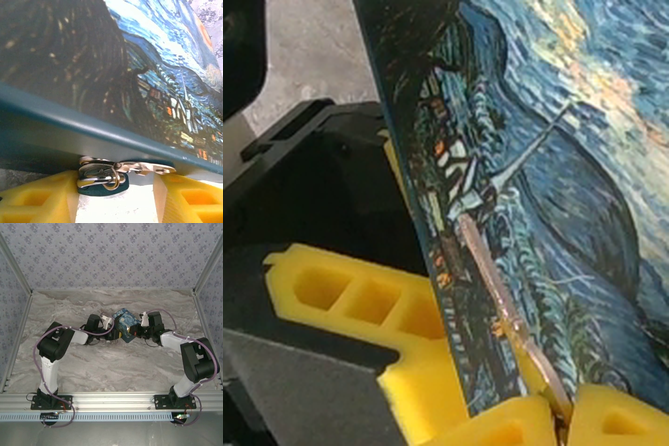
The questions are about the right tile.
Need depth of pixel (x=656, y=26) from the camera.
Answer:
9.5 cm.
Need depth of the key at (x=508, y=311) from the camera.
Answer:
11.9 cm.
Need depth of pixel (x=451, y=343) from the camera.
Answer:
13.2 cm.
